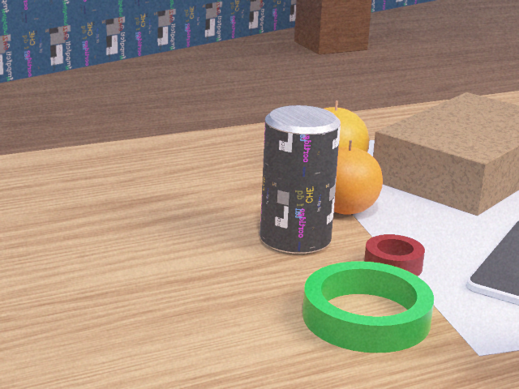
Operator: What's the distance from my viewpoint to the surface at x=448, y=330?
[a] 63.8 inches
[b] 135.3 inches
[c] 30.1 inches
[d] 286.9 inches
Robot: [c] 30.1 inches
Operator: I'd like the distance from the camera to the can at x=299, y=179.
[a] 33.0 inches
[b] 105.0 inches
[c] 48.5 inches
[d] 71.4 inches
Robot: [a] 33.0 inches
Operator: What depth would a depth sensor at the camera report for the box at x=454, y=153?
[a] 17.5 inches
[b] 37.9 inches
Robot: [b] 37.9 inches
